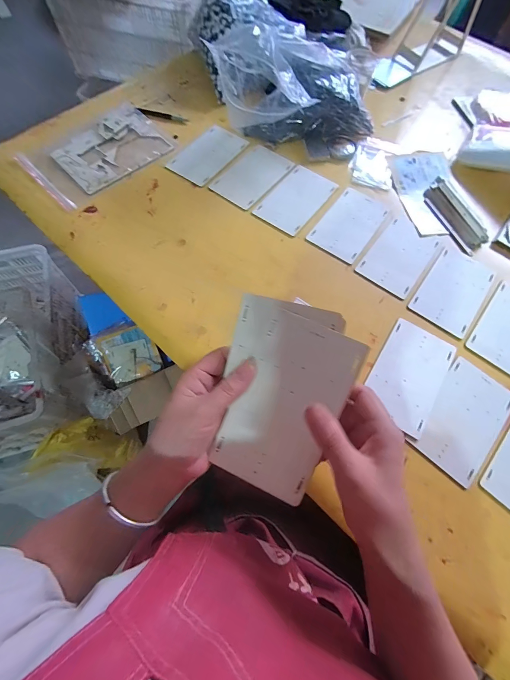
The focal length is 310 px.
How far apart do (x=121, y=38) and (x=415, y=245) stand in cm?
167.5

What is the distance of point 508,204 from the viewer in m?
0.630

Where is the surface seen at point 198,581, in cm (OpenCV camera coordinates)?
(-4.5, 19.2, 24.3)

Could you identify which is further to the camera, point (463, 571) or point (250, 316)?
point (463, 571)

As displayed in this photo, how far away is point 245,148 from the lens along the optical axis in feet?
2.226

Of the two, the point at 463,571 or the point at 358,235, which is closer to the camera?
the point at 463,571

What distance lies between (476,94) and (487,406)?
812 mm

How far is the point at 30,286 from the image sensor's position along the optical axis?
1.255 metres

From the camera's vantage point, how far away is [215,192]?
2.018 ft

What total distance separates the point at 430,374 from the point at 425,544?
0.756 ft

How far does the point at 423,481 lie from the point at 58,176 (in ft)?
2.747

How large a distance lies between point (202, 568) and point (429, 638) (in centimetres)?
18.2

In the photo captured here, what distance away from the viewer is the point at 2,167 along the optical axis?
639mm

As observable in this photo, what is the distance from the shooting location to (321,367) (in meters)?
0.294

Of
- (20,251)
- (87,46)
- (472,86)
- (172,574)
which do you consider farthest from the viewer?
(87,46)

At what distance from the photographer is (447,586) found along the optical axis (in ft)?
1.221

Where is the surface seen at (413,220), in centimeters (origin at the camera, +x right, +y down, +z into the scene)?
(31.2, -23.5, 60.2)

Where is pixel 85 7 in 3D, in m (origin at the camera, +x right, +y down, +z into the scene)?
(-0.719, -1.416, 1.299)

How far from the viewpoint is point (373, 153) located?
661 millimetres

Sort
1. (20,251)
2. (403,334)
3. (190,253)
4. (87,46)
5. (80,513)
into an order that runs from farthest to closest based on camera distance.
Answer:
(87,46)
(20,251)
(190,253)
(403,334)
(80,513)

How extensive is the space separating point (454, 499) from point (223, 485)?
0.344 metres

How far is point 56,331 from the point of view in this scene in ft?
3.308

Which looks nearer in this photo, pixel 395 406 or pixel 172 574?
pixel 172 574
